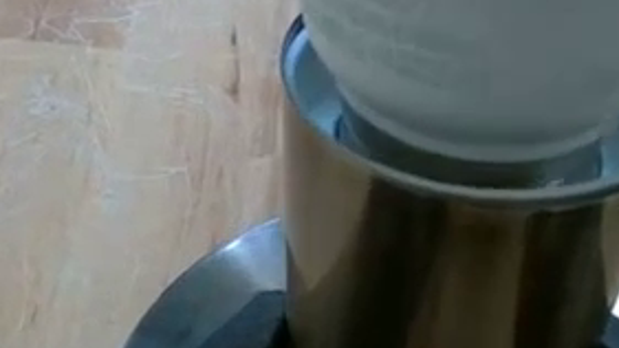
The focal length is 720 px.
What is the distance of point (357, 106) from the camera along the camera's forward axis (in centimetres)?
6.3

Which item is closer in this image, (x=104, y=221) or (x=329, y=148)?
(x=329, y=148)

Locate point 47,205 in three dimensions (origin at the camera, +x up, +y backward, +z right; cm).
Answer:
(-0.9, -19.9, -7.2)

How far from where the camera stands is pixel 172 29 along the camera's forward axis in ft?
0.73

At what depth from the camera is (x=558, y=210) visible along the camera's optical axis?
60 millimetres

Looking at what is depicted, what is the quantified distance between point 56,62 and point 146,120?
35 millimetres

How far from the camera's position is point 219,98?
0.21m

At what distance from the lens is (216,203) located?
0.20m

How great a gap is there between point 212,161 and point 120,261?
0.04m

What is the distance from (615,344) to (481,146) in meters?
0.04

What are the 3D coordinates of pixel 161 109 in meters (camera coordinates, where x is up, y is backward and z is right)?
(0.019, -0.211, -0.043)

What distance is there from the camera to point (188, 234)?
19.4 centimetres

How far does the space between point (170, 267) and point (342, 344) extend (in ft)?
0.40

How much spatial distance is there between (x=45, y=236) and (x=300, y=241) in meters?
0.14

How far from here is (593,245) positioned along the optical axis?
64 mm

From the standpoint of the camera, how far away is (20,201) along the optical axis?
19.9 centimetres

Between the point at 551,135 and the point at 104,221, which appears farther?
the point at 104,221

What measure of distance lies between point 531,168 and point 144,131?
6.37 inches

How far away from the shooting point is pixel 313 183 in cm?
6.8

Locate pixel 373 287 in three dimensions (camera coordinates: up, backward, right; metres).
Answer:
(-0.011, -0.069, 0.006)
